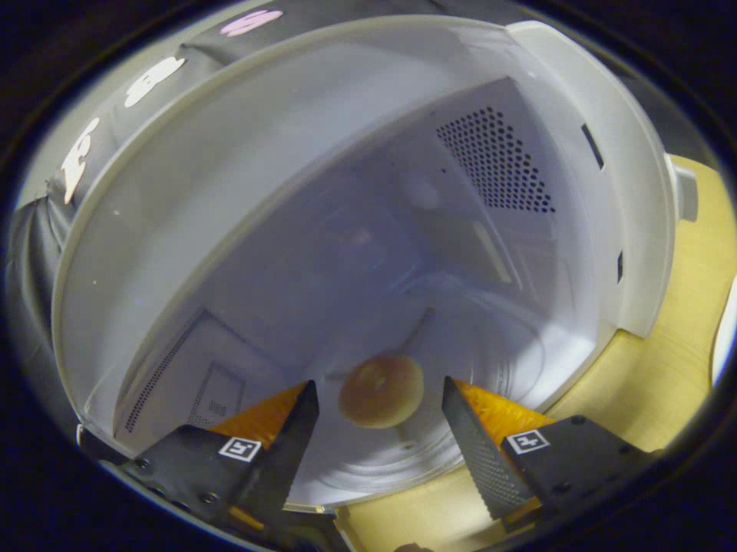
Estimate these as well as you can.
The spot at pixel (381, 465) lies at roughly 12.5 cm from the camera.
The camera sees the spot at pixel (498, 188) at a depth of 10.2 cm.
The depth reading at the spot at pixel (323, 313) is 32.0 cm.
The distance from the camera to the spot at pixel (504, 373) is 13.8 cm.
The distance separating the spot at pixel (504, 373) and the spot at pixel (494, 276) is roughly 9.2 cm.
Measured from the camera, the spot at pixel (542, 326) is 14.7 cm away.
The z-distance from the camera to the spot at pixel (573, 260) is 8.8 cm.
